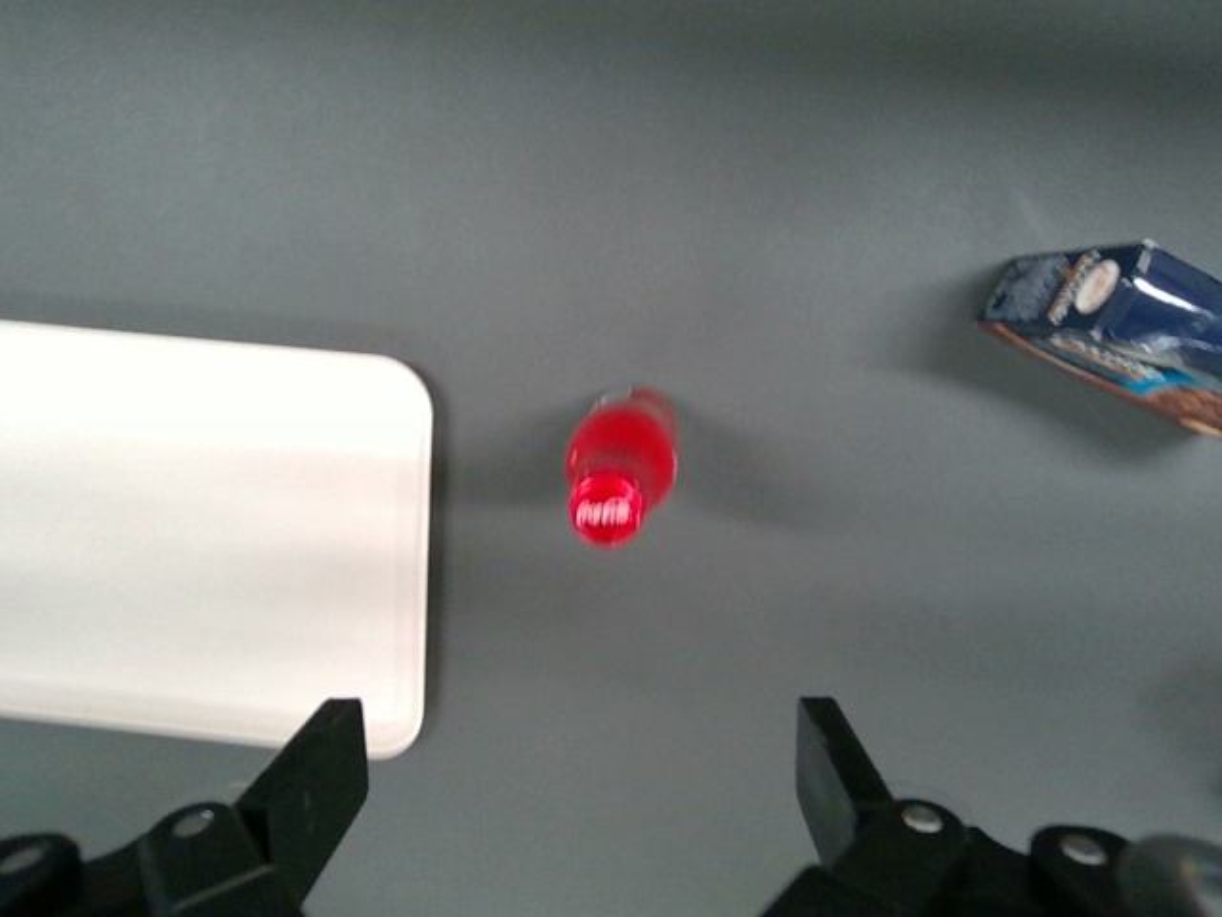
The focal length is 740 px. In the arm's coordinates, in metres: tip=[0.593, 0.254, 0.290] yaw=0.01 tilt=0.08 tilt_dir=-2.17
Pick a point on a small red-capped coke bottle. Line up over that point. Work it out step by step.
Small red-capped coke bottle: pixel (615, 465)
Where the gripper would land: (609, 540)
Offset right in the picture ~ 0.001 m
Offset up in the picture ~ 0.025 m
Picture right, in the arm's axes = (cos(yaw), sin(yaw)) = (cos(0.01), sin(0.01)) = (1.000, 0.010)
Picture up, in the arm's axes = (-sin(yaw), cos(yaw)) = (-0.010, 1.000)
Move = offset right * picture right + offset up * picture up = 0.001 * (1.000, 0.010) + 0.025 * (-0.010, 1.000) = (0.001, 0.025) m
Target = tip + move = (0.593, 0.254) + (0.001, 0.025) = (0.594, 0.279) m
Distance to move = sqrt(0.001**2 + 0.025**2) = 0.025 m
Lined up to begin with (within 0.02 m)? 0.025 >= 0.02, so no
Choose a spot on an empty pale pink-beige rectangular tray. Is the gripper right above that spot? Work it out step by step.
Empty pale pink-beige rectangular tray: pixel (193, 537)
Where the gripper would land: (609, 540)
Offset right in the picture ~ -0.286 m
Offset up in the picture ~ -0.054 m
Picture right, in the arm's axes = (cos(yaw), sin(yaw)) = (cos(0.01), sin(0.01)) = (1.000, 0.010)
Picture up, in the arm's axes = (-sin(yaw), cos(yaw)) = (-0.010, 1.000)
Move = offset right * picture right + offset up * picture up = -0.286 * (1.000, 0.010) + (-0.054) * (-0.010, 1.000) = (-0.285, -0.057) m
Target = tip + move = (0.593, 0.254) + (-0.285, -0.057) = (0.308, 0.197) m
Distance to move = sqrt((-0.285)**2 + (-0.057)**2) = 0.291 m
Lined up (within 0.02 m)? 0.291 >= 0.02, so no
